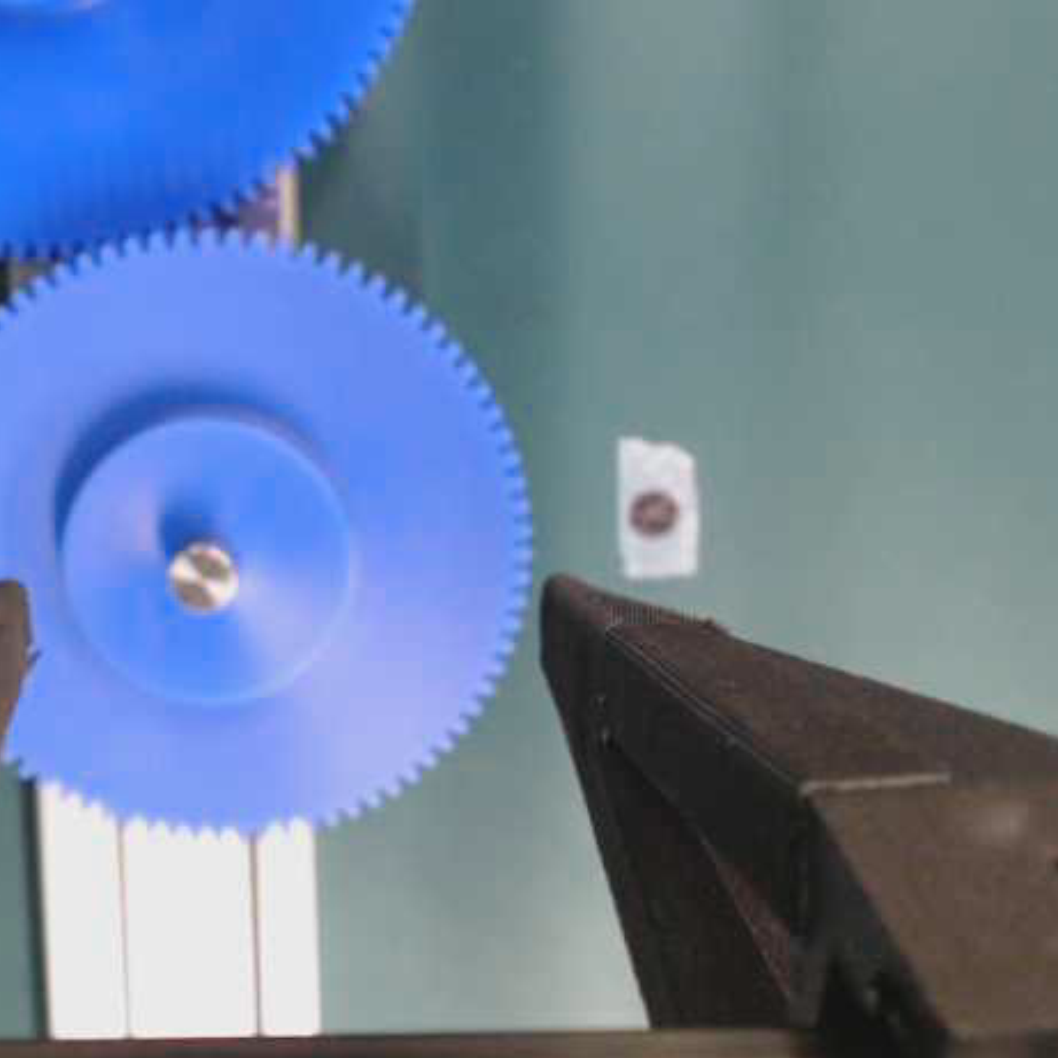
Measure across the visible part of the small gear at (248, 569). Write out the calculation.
Physical span ≈ 12.3 cm
Edges: (58, 271), (391, 791)
Span in the image = sqrt((391 - 58)^2 + (791 - 271)^2) = 617 px
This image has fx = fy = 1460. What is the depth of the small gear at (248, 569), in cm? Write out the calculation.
Distance = focal length * physical span / span in the image = 1460 * 12.3 / 617 = 29.1 cm
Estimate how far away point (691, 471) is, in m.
0.344
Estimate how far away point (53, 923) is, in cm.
35.4
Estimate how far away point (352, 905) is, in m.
0.359
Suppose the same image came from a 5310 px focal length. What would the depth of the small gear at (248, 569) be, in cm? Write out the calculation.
Distance = focal length * physical span / span in the image = 5310 * 12.3 / 617 = 105.9 cm
